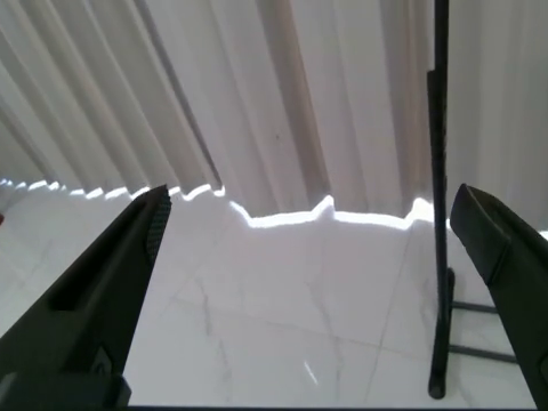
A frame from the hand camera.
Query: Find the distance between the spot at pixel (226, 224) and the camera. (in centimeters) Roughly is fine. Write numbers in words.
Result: One hundred sixty centimetres
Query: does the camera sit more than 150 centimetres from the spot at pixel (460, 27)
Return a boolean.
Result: False
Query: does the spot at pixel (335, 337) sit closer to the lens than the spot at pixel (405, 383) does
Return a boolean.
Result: False
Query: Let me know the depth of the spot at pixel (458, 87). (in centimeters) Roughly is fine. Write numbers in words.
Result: One hundred two centimetres
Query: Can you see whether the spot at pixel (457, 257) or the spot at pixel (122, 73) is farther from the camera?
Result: The spot at pixel (122, 73)
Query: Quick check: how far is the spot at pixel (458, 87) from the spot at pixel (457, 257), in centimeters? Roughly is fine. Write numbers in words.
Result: Fifty-four centimetres
